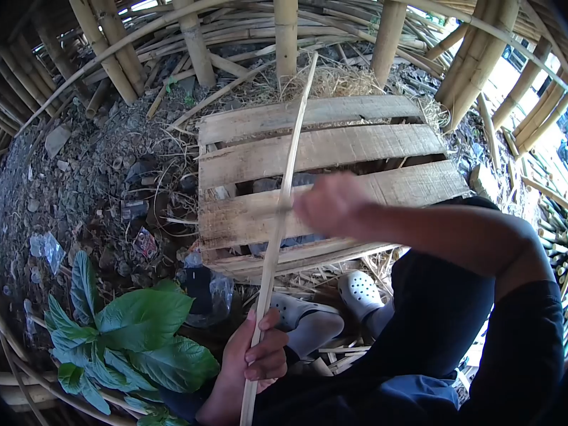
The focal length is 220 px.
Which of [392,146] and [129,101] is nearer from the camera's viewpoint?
[392,146]

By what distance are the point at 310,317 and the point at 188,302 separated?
33.0 centimetres

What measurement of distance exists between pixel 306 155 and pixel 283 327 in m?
0.487

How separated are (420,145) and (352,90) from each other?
48.6 centimetres

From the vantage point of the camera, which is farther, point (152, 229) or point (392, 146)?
point (152, 229)

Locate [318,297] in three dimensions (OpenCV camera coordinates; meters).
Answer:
(0.112, 0.267, 0.649)

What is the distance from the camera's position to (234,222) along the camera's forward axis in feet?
1.218

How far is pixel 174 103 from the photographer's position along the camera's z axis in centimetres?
96.4

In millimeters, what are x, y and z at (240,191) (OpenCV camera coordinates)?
(-156, -78, 771)

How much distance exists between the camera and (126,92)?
874 millimetres

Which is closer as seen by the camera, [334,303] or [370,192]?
[370,192]

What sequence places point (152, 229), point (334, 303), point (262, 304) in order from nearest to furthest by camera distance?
point (262, 304), point (334, 303), point (152, 229)

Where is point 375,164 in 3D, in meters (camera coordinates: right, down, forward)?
(0.355, -0.185, 0.779)

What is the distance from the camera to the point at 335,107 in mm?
478

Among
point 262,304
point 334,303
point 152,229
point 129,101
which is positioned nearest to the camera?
point 262,304

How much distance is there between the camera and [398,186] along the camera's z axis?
38.9 cm

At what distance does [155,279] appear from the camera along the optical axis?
66.1cm

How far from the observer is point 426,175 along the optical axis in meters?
0.399

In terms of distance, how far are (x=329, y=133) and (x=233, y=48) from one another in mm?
1348

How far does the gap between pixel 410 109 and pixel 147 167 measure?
1019mm

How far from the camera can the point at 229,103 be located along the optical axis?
0.975 m

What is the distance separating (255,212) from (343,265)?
438 mm

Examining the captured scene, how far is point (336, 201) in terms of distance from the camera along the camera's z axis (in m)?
0.271
